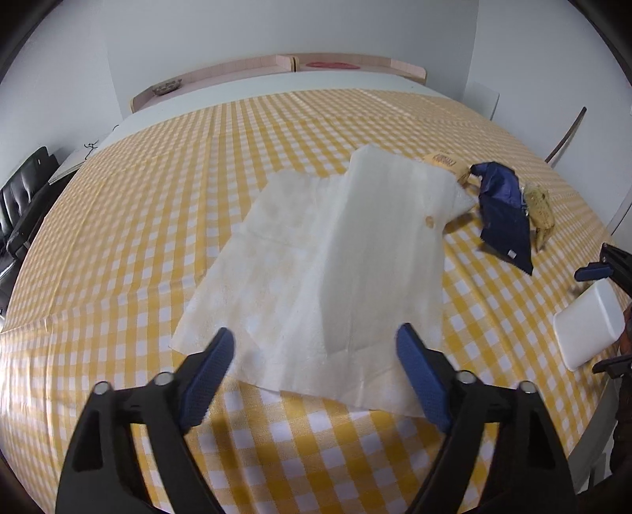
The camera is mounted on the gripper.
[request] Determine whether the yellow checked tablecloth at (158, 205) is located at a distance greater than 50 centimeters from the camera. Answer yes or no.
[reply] No.
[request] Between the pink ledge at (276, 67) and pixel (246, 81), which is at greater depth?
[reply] The pink ledge at (276, 67).
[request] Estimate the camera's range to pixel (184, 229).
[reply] 19.1 centimeters.
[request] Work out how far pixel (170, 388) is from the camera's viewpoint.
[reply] 6.4 centimeters.
